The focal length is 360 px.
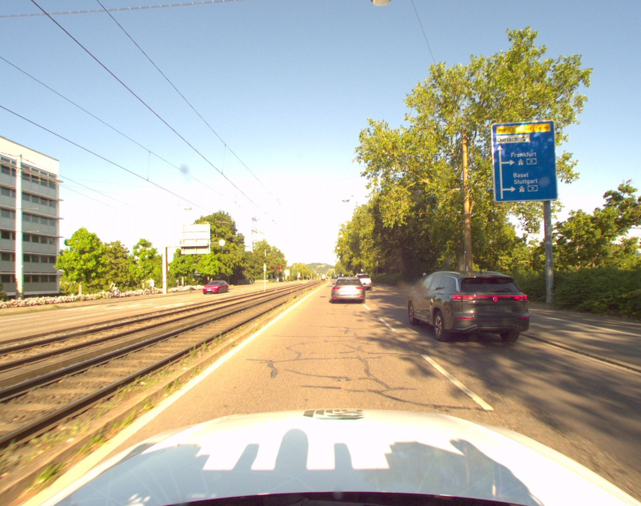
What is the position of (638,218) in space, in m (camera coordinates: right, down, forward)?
(17.39, -1.83, 19.52)

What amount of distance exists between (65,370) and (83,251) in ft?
104

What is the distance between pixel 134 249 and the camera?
45.3 m

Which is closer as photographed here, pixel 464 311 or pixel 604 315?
pixel 464 311

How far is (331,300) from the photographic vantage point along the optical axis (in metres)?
22.4

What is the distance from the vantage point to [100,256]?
35516mm

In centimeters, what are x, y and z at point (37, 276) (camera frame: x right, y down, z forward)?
(-4901, 414, 6390)

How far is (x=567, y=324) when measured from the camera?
10.0 meters

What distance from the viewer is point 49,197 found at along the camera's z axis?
217ft

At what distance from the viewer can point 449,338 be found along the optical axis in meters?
7.56

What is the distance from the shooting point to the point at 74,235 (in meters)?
34.6

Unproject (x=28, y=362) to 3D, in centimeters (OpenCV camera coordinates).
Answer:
(-600, 223, 747)

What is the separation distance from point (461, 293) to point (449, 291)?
684 millimetres

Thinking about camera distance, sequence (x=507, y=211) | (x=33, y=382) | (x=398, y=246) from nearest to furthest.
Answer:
(x=33, y=382) → (x=507, y=211) → (x=398, y=246)

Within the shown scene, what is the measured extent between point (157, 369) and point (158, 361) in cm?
116

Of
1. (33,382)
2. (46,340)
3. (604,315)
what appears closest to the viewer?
(33,382)

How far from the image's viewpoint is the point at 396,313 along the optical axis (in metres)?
14.4

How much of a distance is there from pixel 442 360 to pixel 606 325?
6388 mm

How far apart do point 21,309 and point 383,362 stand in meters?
28.9

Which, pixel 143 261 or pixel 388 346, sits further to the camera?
pixel 143 261

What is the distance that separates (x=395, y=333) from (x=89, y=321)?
550 inches

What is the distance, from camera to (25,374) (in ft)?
20.7

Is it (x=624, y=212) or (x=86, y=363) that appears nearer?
(x=86, y=363)
